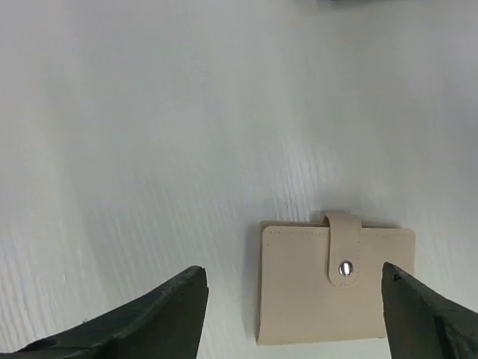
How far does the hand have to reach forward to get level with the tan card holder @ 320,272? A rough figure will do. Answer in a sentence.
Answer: It's 54 millimetres.
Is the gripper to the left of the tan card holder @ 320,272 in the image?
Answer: yes
